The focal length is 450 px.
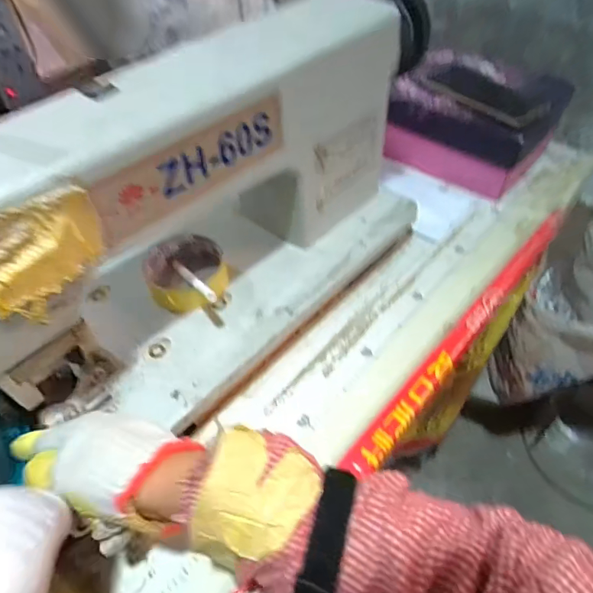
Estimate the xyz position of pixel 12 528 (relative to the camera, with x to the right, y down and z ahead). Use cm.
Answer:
(-14.4, 11.8, 22.8)

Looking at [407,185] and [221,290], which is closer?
[221,290]

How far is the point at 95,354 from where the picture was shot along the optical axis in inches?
14.62

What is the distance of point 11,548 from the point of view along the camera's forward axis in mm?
221

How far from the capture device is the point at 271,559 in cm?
24.0

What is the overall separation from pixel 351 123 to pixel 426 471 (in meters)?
0.937

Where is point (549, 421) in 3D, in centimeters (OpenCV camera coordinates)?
(64.8, 32.0, 114.6)

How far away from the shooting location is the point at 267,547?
24.3cm

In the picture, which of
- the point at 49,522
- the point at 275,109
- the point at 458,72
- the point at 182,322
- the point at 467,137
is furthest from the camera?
the point at 458,72

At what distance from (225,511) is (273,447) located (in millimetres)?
45

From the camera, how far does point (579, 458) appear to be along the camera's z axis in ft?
3.739

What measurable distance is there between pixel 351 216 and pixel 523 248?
0.224 m

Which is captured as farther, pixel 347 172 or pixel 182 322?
pixel 347 172

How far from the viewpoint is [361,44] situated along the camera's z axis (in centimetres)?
39.5

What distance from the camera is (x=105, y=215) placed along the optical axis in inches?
11.35

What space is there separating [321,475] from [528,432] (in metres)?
1.141

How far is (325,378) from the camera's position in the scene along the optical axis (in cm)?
45.0

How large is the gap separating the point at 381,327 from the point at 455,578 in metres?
0.290

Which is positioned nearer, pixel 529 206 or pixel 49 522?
pixel 49 522

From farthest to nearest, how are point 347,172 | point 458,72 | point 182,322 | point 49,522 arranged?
point 458,72 > point 347,172 > point 182,322 > point 49,522

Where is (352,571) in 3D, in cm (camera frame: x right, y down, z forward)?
(3.0, 14.4, 23.5)

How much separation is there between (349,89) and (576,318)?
734mm

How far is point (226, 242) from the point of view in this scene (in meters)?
0.532
